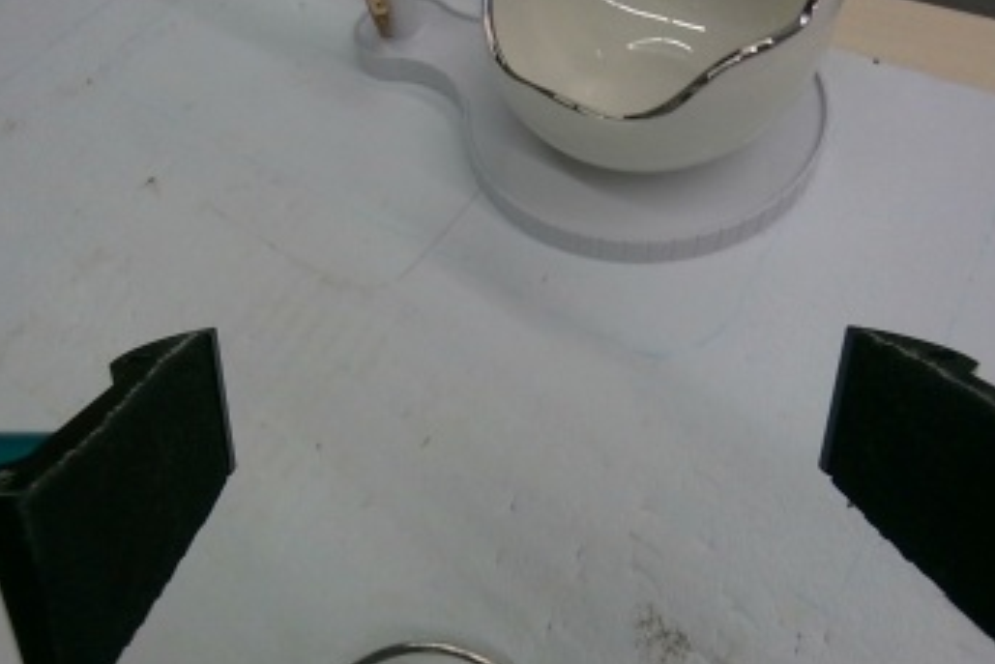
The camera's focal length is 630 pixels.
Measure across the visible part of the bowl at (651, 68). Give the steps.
Real span ≈ 11.6 cm
Opposite edges: (497, 75), (813, 75)
Span in the image = 813 - 497 = 316 px
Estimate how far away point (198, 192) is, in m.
0.336
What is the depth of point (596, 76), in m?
0.303
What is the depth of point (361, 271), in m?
0.296
